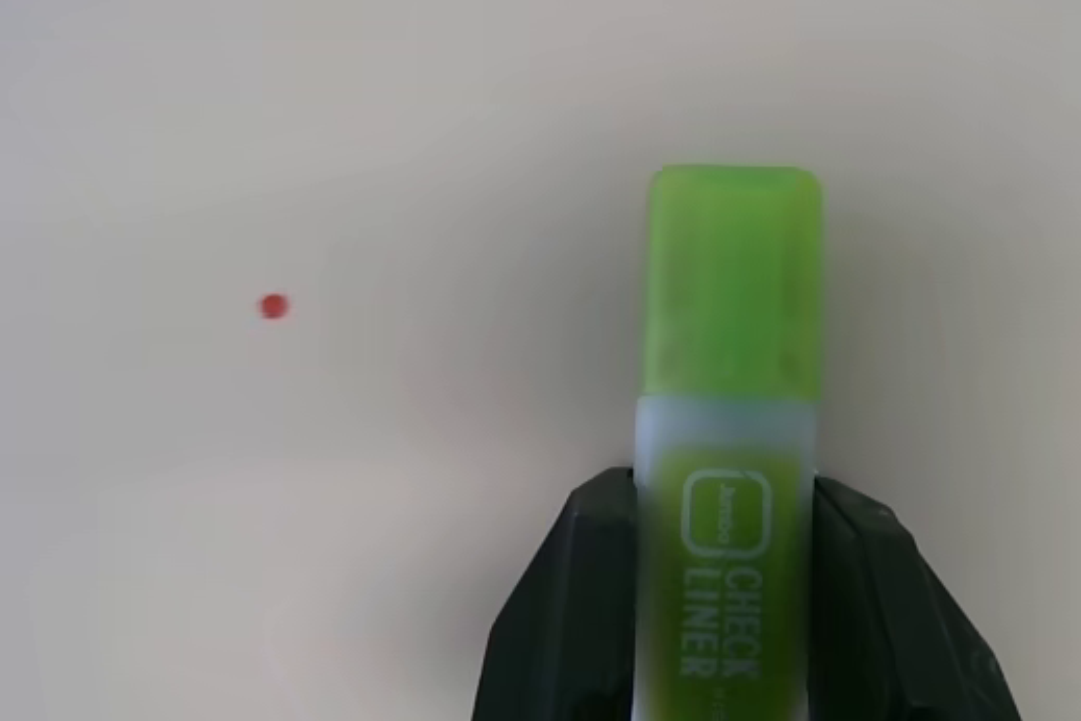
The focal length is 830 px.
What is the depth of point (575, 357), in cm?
12.3
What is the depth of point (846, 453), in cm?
12.0
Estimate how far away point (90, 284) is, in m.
0.132
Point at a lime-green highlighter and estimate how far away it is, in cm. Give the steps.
Location: (725, 419)
Edges: (638, 492), (809, 497)
Span in pixels = sqrt((809 - 638)^2 + (497 - 492)^2) = 171 px
Physical span ≈ 2.2 cm
Depth = focal length * physical span / span in pixels = 830 * 2.2 / 171 = 10.7 cm
